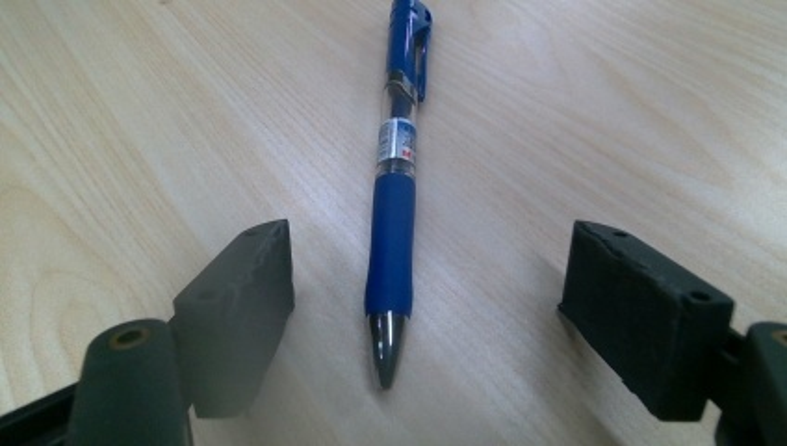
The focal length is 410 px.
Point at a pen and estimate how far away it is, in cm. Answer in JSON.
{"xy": [388, 281], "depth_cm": 9.9}
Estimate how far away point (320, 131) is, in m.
0.134
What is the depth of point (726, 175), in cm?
12.4
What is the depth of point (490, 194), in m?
0.122
